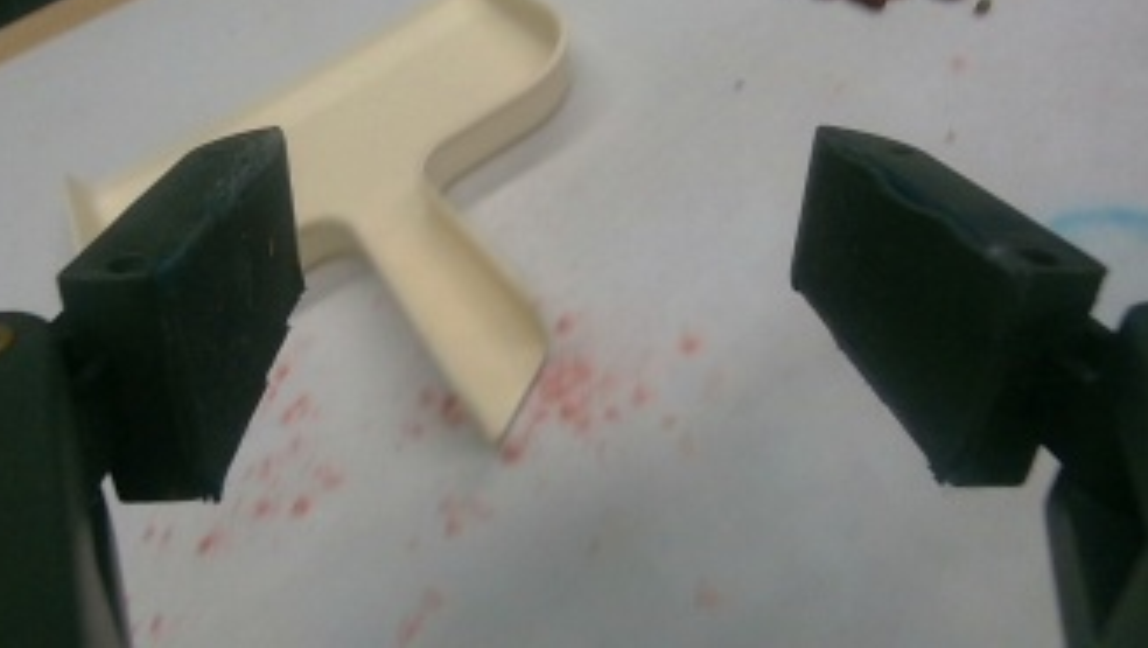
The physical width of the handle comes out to 0.029 meters.
